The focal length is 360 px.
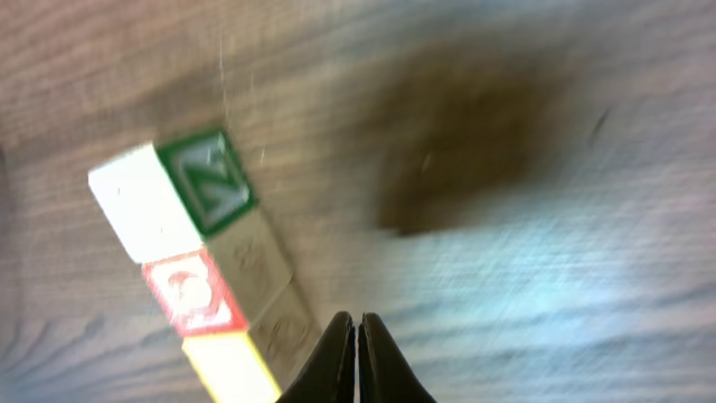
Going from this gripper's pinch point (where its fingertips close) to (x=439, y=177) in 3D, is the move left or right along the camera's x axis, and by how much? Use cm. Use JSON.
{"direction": "right", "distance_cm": 2.5}

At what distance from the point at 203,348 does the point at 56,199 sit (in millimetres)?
109

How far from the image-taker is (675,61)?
7.9 cm

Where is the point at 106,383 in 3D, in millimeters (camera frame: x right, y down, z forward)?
(-149, 110, 216)

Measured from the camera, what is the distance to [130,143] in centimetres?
13.8

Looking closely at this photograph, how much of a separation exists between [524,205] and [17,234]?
0.778 ft

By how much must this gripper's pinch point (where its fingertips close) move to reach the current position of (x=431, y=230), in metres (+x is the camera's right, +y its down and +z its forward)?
(0.024, -0.026, 0.018)

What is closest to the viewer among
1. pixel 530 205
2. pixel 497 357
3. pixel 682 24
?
pixel 682 24

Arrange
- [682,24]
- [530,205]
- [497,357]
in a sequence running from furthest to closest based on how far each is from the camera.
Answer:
[497,357]
[530,205]
[682,24]

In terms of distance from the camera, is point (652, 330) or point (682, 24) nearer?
point (682, 24)

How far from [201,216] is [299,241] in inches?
1.43

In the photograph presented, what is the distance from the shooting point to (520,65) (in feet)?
0.290

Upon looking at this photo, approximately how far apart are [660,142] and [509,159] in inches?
1.31

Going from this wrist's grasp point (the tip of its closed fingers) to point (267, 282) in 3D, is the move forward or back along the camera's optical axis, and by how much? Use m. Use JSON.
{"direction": "forward", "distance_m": 0.028}

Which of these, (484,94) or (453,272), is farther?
(453,272)

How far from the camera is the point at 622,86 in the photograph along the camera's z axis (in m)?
0.083

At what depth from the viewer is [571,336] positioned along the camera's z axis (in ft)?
0.364

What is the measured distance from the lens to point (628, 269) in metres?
0.098

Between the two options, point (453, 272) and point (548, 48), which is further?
point (453, 272)

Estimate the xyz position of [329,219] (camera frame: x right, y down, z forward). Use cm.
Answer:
(-0.9, 0.7, 12.2)

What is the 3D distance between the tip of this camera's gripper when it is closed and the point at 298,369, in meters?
0.046

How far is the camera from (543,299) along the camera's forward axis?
109 millimetres

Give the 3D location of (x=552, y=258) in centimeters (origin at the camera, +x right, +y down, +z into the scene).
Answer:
(5.7, 1.7, 10.4)

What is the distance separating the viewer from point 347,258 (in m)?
0.126

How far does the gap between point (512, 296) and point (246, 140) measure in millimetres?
99

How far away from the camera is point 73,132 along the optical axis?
0.145 meters
